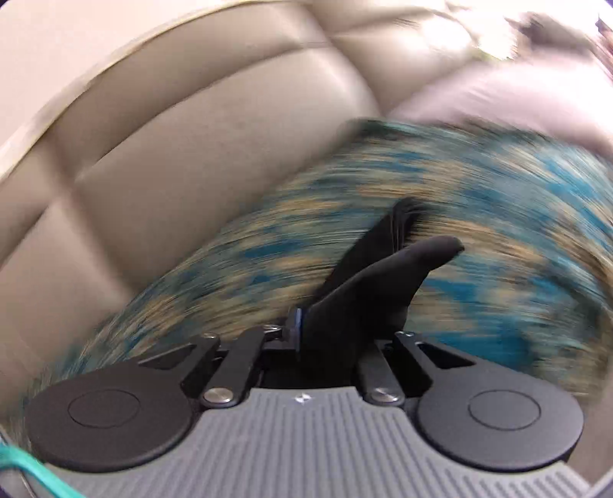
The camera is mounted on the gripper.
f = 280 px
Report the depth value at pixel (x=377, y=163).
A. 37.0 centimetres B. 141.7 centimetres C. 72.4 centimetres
A.
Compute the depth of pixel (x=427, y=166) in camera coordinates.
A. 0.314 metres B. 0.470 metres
A.
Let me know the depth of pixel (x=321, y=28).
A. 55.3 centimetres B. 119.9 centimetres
A.
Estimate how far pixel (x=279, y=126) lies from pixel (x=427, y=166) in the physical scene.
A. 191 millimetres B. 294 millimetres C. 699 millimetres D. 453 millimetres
B.
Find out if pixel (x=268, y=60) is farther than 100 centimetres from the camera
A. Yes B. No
B.
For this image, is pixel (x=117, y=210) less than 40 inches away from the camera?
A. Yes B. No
A.
